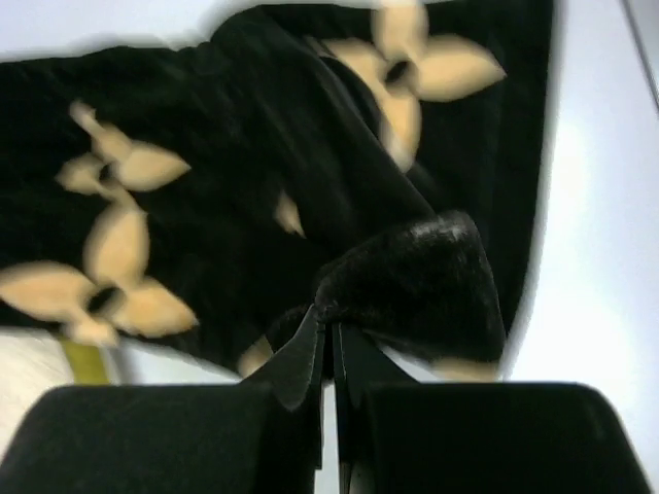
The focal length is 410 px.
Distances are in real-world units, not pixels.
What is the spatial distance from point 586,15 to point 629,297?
21.1 cm

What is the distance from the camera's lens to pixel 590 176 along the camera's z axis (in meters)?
0.293

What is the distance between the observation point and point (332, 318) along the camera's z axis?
12.7 cm

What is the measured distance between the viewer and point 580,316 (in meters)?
0.311

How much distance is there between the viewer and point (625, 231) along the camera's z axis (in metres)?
0.297

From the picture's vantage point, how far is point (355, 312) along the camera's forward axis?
0.136 meters

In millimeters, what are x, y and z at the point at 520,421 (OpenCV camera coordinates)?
(15, 14, 31)

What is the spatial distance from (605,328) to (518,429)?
34.8 cm

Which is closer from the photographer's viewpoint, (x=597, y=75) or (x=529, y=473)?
(x=529, y=473)

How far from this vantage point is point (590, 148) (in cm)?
29.0

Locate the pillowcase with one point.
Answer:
[257, 185]

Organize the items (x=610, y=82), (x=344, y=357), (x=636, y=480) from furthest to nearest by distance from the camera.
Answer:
1. (x=610, y=82)
2. (x=344, y=357)
3. (x=636, y=480)

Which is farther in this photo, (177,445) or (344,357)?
(344,357)

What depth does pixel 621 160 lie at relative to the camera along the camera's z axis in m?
0.287

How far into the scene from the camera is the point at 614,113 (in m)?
0.284

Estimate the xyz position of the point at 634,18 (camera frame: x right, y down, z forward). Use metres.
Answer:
(0.210, -0.162, 0.276)

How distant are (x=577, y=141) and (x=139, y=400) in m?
0.336
